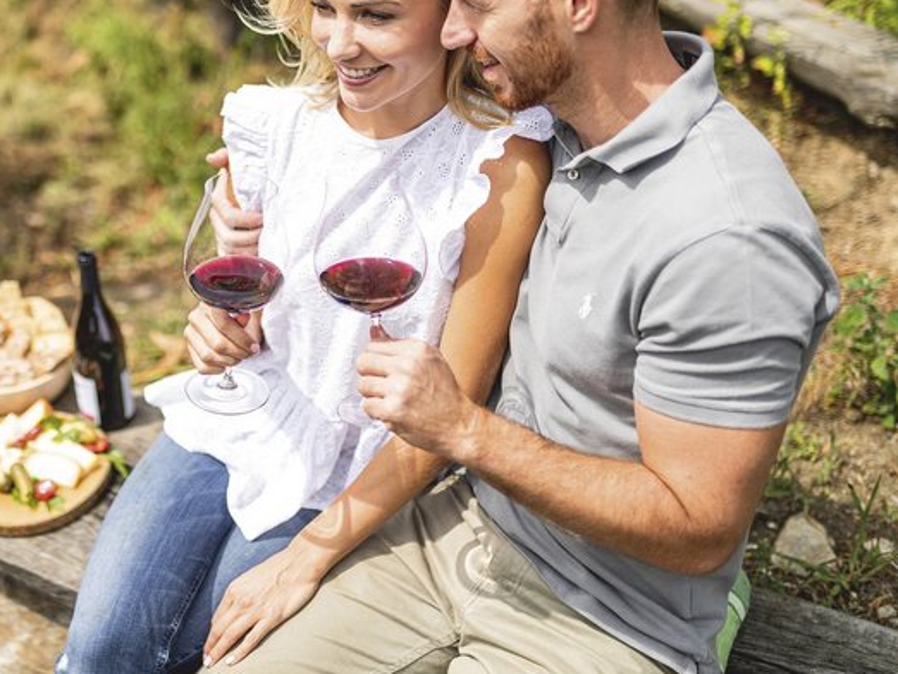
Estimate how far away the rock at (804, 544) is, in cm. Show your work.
Edges: (771, 555), (836, 556)
Physical span ≈ 18.0 cm
Apparent span = √((836 − 771)² + (556 − 555)²) = 65 px
Focal length ≈ 1000 px
Depth = focal length × physical span / apparent span = 1000 × 18.0 / 65 = 276.9 cm
